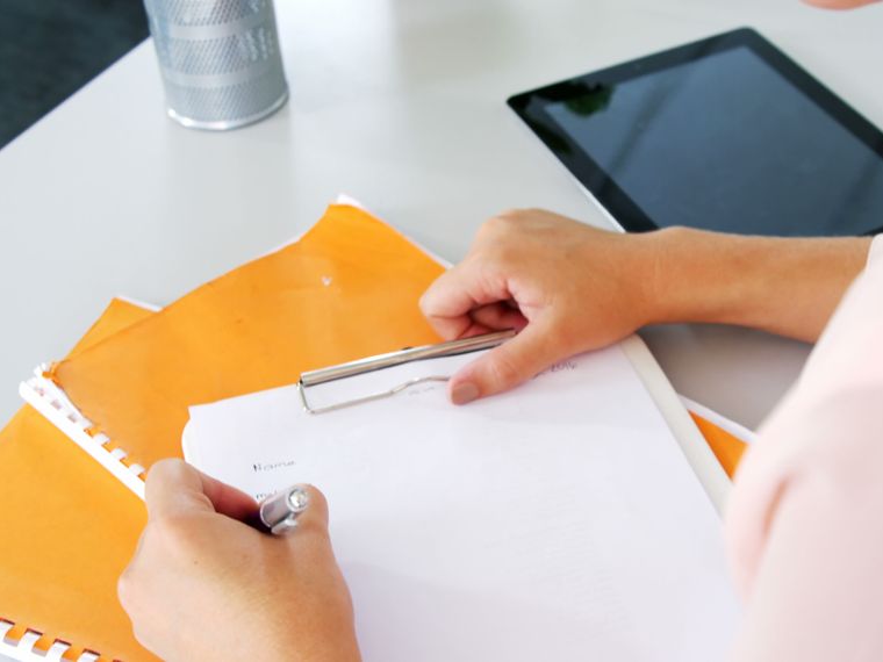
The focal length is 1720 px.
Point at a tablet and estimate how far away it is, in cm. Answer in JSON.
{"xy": [727, 145], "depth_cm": 89.8}
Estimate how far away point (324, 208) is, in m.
0.86
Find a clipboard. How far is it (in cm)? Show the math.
Pixel: (482, 343)
Endpoints: (306, 373), (701, 432)
Apparent size = √((701 − 306)² + (432 − 373)²) = 399 px
Real size ≈ 17.5 cm
Distance from the camera = focal length × real size ÷ apparent size = 1720 × 17.5 ÷ 399 = 75.4 cm
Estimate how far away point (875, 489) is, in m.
0.44
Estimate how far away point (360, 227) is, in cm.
83.9
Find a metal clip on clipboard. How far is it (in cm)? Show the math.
Pixel: (392, 361)
Endpoints: (301, 394), (512, 333)
Apparent size = √((512 − 301)² + (394 − 333)²) = 220 px
Real size ≈ 9.7 cm
Distance from the camera = focal length × real size ÷ apparent size = 1720 × 9.7 ÷ 220 = 75.8 cm
